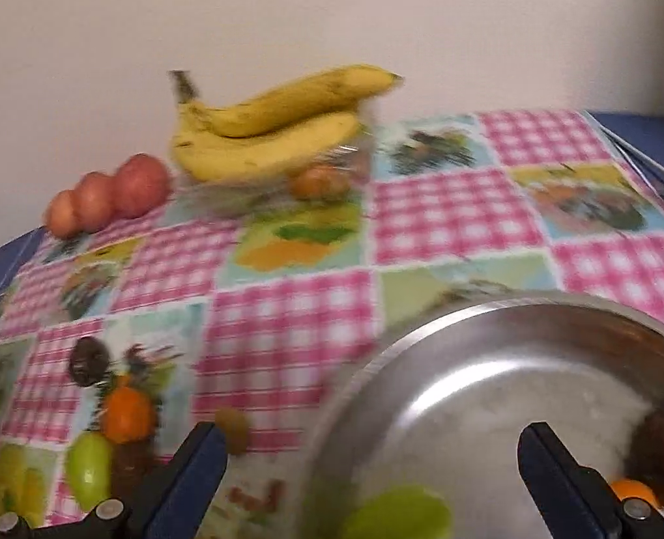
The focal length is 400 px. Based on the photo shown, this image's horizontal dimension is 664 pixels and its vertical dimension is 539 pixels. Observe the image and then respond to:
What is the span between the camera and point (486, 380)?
19.6 centimetres

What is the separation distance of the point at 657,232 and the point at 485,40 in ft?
0.90

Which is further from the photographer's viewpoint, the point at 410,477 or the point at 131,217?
the point at 131,217

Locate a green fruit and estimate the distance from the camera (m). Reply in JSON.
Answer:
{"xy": [404, 538], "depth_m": 0.127}

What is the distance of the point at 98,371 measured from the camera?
0.866ft

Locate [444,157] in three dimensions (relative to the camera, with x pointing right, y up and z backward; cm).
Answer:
(10.6, 11.0, -36.7)

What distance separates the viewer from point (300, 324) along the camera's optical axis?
0.26 metres

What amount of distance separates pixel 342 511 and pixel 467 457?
6.7 centimetres

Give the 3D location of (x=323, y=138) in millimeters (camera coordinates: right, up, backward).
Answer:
(-8, 110, -323)

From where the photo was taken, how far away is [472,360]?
0.20 m

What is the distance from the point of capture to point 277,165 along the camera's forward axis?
0.32 metres

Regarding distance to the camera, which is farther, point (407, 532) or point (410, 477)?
point (410, 477)

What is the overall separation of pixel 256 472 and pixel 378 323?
11.3 centimetres

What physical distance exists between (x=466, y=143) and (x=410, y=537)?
1.175 ft

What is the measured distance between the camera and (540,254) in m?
0.24

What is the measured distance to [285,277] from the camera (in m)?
0.29

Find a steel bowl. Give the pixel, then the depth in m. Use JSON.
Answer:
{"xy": [508, 353], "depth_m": 0.196}

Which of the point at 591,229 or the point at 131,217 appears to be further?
the point at 131,217

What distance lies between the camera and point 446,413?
0.19m
